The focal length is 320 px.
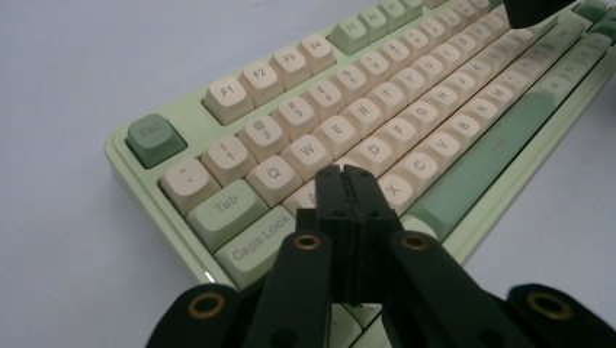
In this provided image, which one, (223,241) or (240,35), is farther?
(240,35)

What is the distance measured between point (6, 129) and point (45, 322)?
11.5 cm

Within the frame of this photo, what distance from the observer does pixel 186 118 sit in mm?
146

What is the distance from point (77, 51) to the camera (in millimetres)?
211

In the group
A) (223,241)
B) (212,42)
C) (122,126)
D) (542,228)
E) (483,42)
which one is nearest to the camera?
(223,241)

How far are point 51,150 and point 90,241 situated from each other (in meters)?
0.06

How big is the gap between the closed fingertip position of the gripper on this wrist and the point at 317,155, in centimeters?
3.0

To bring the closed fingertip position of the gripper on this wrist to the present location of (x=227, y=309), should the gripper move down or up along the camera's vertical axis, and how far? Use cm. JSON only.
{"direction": "down", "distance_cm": 1.7}

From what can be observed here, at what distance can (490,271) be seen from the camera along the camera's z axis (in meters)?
0.15

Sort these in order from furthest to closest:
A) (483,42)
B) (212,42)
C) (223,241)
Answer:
1. (212,42)
2. (483,42)
3. (223,241)

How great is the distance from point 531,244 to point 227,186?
0.15 m

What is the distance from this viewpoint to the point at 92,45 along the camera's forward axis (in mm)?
215

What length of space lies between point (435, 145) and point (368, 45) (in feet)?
0.26

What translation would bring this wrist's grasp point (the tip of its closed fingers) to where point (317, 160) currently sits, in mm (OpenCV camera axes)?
(-6, -14, 24)

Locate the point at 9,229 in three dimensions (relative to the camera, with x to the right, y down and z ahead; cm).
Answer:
(-13.5, 2.5, 14.2)

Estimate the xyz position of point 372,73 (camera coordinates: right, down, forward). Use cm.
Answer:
(3.4, -5.4, 16.7)

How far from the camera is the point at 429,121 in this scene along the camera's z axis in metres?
0.15

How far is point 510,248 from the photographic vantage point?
0.503 ft

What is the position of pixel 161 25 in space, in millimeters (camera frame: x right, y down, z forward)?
(-109, -111, 233)

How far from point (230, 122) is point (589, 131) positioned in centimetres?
22.5

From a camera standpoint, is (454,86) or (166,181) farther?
(454,86)

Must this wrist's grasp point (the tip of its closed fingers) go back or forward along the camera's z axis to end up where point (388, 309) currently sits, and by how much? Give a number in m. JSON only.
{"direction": "back", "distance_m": 0.041}

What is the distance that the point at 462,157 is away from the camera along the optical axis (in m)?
0.15

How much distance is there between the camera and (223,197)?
0.402ft

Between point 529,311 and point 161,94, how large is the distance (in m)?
0.20

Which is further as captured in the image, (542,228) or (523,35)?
(523,35)

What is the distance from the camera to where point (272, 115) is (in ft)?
0.49
